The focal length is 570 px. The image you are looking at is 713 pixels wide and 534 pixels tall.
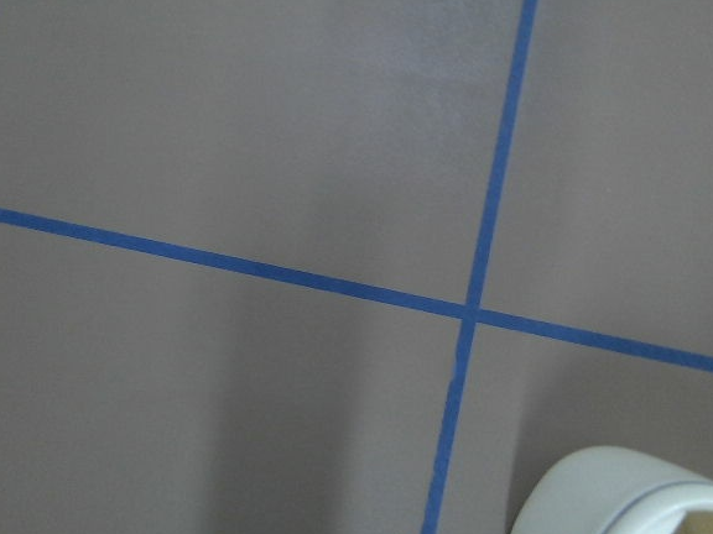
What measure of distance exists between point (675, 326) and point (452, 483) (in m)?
0.18

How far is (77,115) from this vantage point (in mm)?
423

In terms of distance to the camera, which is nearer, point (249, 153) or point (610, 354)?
point (610, 354)

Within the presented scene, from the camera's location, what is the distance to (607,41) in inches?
16.08

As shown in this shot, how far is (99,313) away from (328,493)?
20.3cm

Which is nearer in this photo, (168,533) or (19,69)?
(168,533)

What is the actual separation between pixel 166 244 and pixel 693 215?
0.37 metres

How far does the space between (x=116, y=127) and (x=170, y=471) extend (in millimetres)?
247

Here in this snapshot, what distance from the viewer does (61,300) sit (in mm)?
408

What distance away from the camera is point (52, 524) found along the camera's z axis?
39.1 centimetres

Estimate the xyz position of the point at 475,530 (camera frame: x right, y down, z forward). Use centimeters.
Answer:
(7.9, 17.5, 37.6)

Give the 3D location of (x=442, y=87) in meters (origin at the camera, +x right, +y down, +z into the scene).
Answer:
(0.062, -0.129, 0.411)

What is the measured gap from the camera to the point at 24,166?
1.381ft

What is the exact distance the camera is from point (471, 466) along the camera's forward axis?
1.250 ft

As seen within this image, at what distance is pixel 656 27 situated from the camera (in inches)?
16.04

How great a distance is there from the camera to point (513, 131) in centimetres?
40.5

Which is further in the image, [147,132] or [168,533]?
[147,132]

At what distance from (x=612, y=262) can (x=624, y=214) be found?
0.04 meters

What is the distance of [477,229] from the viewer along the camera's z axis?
0.40m

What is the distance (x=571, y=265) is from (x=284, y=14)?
0.902 feet

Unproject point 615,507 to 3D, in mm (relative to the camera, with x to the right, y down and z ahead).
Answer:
(119, 110, 259)
